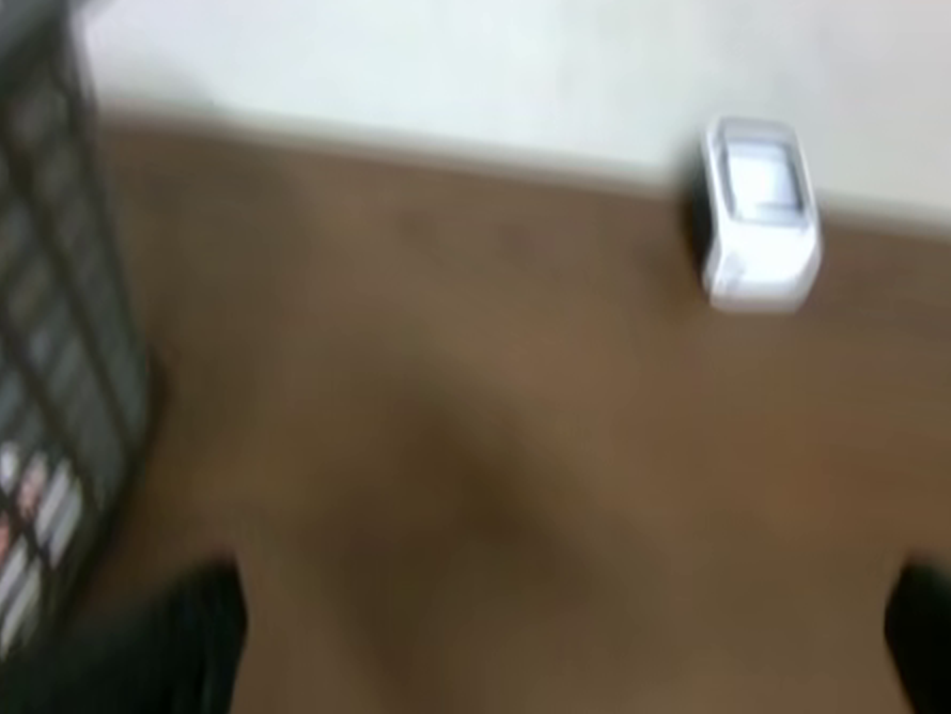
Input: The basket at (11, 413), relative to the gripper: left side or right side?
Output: left
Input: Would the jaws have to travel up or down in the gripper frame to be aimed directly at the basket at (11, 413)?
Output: down
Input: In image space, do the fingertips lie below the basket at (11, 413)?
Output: yes
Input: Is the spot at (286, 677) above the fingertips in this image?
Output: no
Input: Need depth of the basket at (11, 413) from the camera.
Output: approximately 0.238 meters
